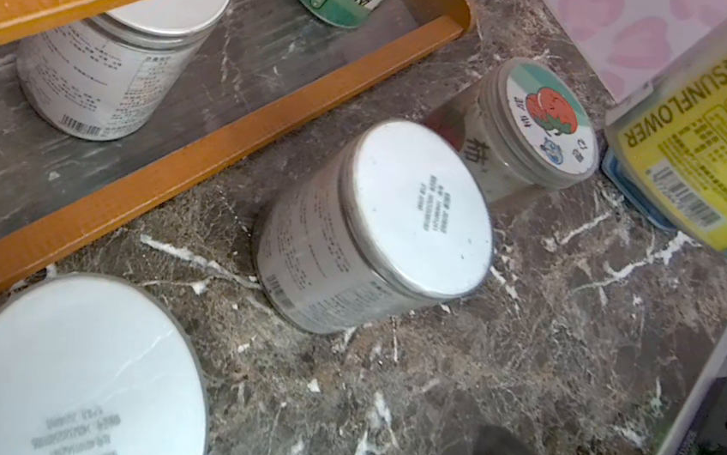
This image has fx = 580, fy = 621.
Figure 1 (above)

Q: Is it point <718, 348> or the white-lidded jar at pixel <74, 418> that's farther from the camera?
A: point <718, 348>
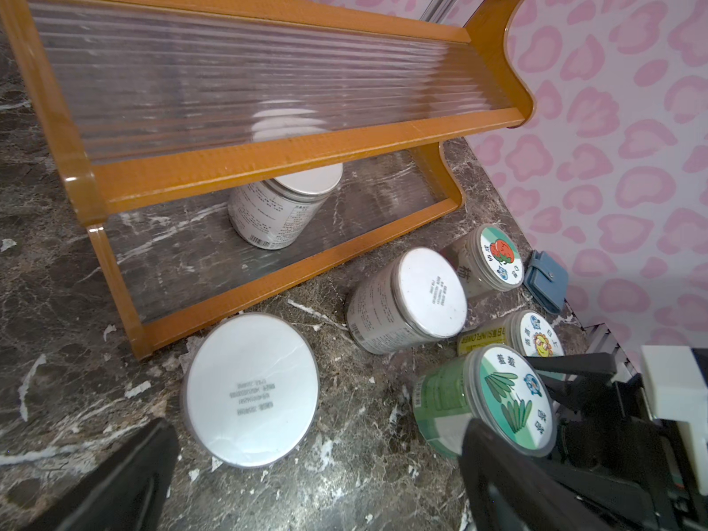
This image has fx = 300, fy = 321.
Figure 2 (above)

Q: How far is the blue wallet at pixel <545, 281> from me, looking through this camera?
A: 58.6cm
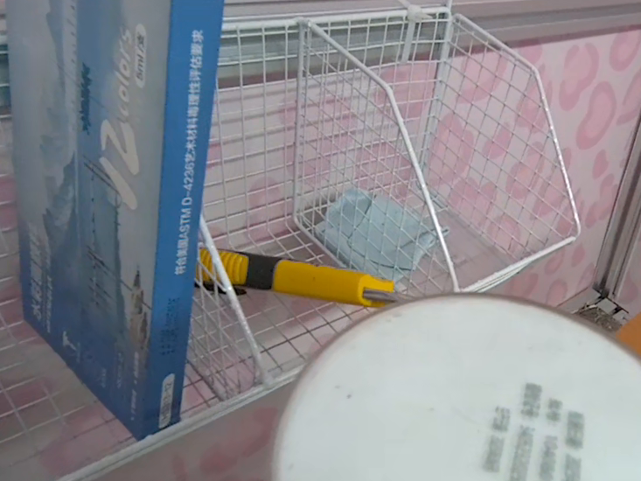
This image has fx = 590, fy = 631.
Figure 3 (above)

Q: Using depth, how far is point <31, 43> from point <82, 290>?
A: 8.7cm
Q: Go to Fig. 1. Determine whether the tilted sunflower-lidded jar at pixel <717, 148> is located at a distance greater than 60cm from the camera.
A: nope
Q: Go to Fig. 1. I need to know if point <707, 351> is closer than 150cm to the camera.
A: yep
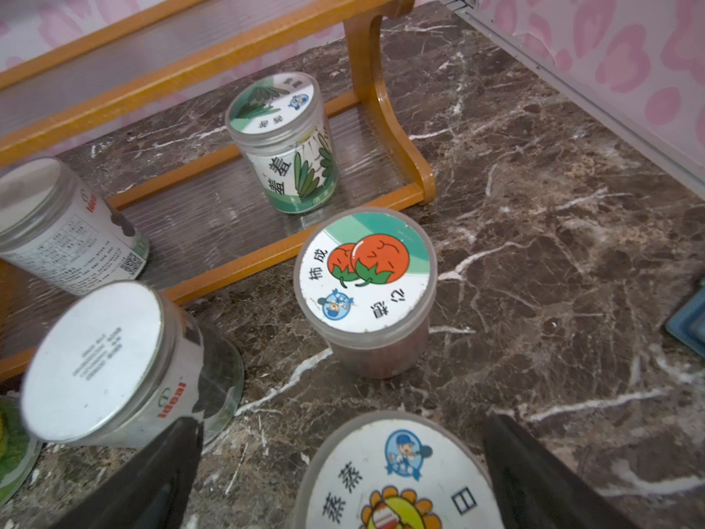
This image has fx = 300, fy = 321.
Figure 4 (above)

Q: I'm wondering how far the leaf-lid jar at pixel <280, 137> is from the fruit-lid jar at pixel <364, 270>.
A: 13.0cm
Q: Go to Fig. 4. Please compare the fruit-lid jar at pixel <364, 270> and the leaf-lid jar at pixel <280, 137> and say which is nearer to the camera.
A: the fruit-lid jar
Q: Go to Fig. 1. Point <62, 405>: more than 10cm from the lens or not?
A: yep
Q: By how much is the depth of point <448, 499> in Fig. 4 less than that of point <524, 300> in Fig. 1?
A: 36.7cm
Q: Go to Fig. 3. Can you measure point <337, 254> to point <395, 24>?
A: 13.4cm
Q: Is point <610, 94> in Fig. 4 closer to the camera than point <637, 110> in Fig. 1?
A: nope
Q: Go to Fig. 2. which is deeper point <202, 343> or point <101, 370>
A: point <101, 370>
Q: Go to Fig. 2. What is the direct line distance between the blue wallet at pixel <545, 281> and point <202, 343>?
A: 59.9cm
